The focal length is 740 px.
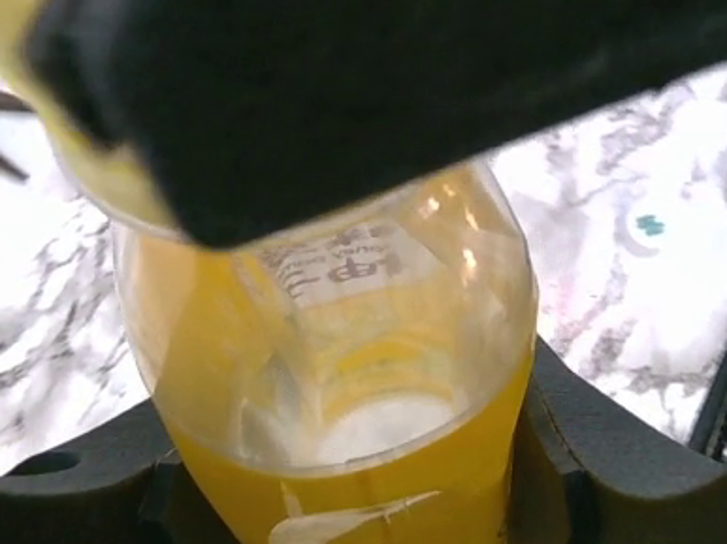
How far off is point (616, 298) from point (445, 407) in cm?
36.3

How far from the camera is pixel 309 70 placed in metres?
0.035

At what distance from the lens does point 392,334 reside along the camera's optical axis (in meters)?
0.077

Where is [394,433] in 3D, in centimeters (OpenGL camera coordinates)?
(0.4, -1.8, -8.2)

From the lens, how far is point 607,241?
1.409ft

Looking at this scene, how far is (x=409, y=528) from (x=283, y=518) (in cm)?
1.6

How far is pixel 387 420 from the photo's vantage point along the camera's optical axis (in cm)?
8.1

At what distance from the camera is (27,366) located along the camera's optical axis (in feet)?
1.173

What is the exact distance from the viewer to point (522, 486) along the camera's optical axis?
0.094 meters

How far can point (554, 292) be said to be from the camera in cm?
41.3

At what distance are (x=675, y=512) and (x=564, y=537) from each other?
0.085 ft

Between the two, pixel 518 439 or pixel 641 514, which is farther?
pixel 518 439

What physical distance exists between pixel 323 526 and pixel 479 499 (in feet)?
0.068

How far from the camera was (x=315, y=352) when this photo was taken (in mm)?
77

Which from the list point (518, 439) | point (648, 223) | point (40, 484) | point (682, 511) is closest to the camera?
point (682, 511)

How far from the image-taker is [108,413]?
0.356m

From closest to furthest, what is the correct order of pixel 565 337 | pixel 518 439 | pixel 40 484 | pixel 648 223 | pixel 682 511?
pixel 682 511, pixel 40 484, pixel 518 439, pixel 565 337, pixel 648 223

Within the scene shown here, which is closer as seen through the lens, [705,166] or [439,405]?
[439,405]

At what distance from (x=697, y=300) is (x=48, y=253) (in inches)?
14.12

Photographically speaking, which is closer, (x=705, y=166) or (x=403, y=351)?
(x=403, y=351)

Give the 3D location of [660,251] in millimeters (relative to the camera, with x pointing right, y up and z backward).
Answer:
(179, 12, -433)

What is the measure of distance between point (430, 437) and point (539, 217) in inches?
14.20

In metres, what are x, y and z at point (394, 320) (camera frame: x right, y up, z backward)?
(0.003, -0.005, -0.077)
